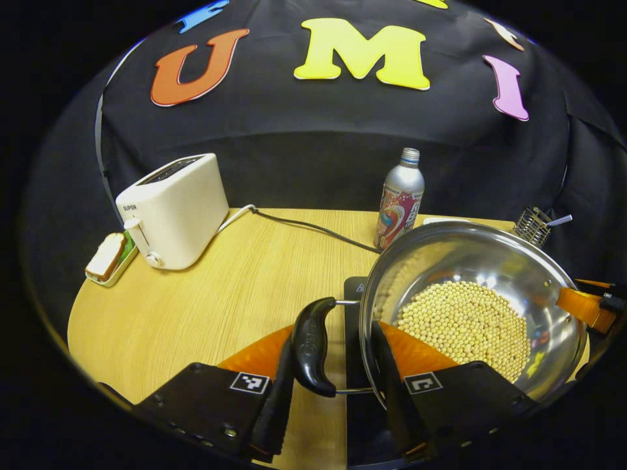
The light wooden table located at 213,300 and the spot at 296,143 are 442 mm apart.
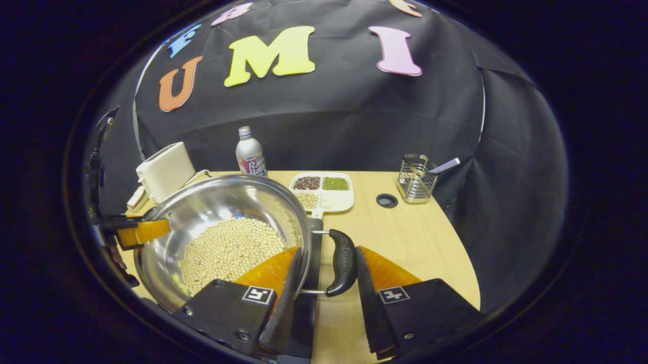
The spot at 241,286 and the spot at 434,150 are 724 mm apart.
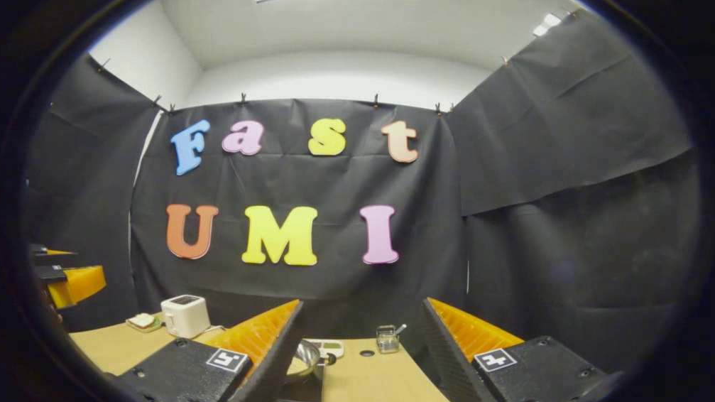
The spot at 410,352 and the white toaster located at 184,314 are 1033 mm apart.
